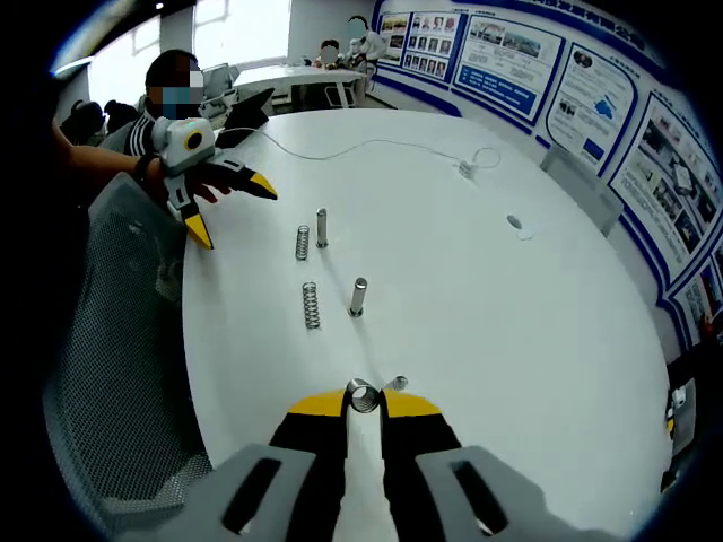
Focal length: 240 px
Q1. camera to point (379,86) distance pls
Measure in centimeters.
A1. about 312.6 centimeters

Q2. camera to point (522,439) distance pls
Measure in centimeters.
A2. about 19.3 centimeters

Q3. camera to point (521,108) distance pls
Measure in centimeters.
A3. about 142.7 centimeters

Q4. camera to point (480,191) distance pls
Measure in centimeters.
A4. about 47.3 centimeters

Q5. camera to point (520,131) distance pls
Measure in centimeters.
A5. about 157.4 centimeters

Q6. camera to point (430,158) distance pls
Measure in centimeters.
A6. about 52.7 centimeters

